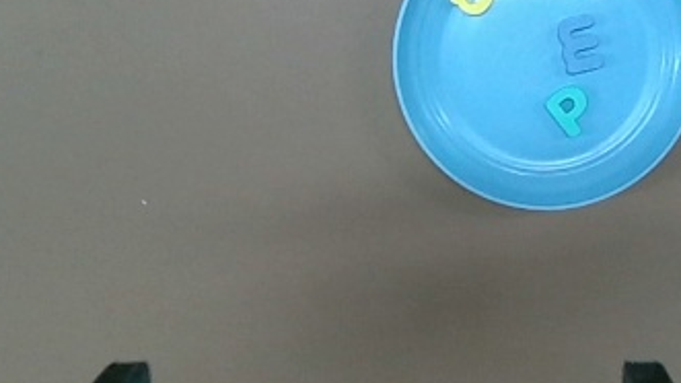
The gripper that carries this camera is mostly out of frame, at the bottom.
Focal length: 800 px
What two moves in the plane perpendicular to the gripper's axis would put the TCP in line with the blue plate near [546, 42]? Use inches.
Right 3.1 in, up 2.1 in
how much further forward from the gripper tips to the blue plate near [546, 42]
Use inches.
Roughly 14.5 in
